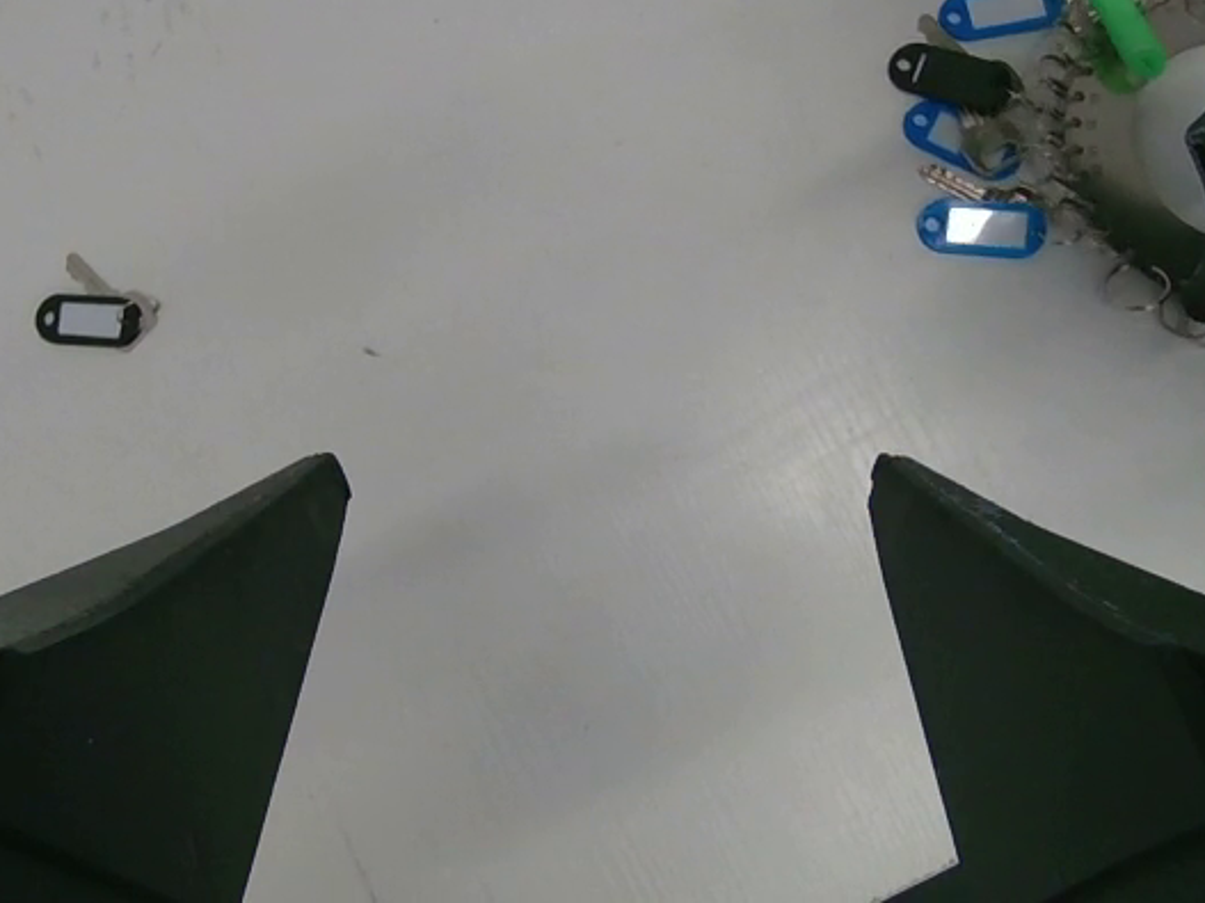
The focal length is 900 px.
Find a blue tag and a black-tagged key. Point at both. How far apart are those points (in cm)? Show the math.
Blue tag: pixel (1023, 5), depth ~ 36.8 cm
Black-tagged key: pixel (982, 85), depth ~ 36.0 cm
Difference in the image plane ~ 4.2 cm
Depth difference = 36.8 - 36.0 = 0.8 cm
Total distance = sqrt(difference in the image plane**2 + depth difference**2) = sqrt(4.2**2 + 0.8**2) = 4.3 cm
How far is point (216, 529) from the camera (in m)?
0.107
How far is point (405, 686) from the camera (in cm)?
34.9
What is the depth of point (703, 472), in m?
0.351
